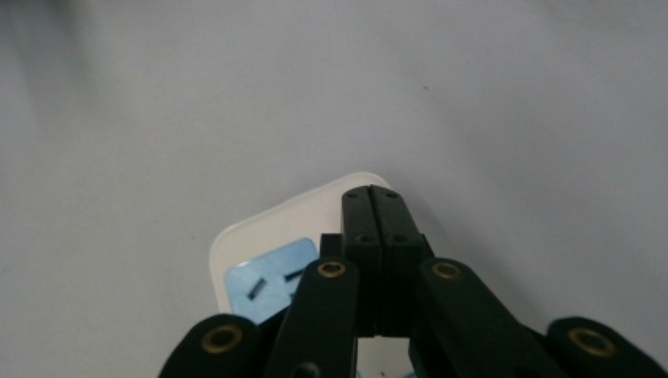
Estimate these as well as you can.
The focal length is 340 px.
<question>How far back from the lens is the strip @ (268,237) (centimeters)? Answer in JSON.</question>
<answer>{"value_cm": 11.9}</answer>
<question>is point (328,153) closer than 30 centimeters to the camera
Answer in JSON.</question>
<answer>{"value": true}</answer>
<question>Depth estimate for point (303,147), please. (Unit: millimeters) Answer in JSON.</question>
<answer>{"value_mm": 158}</answer>
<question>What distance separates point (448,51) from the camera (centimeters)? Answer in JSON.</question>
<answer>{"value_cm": 15.5}</answer>
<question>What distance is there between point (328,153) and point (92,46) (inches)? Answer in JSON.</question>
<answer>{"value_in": 6.8}</answer>
